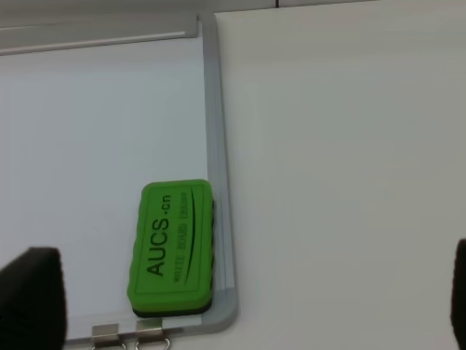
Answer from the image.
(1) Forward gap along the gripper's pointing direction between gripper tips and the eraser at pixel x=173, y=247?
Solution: 25.2cm
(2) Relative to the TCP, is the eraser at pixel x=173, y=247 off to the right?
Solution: no
